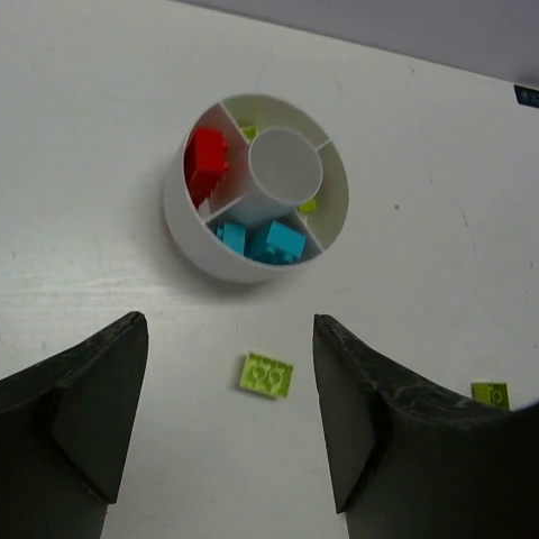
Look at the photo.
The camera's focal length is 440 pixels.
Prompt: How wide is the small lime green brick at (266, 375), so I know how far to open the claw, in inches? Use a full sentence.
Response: To grasp the small lime green brick at (266, 375), the gripper must open about 1.3 in.

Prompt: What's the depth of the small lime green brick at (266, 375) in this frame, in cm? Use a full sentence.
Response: The camera sees the small lime green brick at (266, 375) at a depth of 39.8 cm.

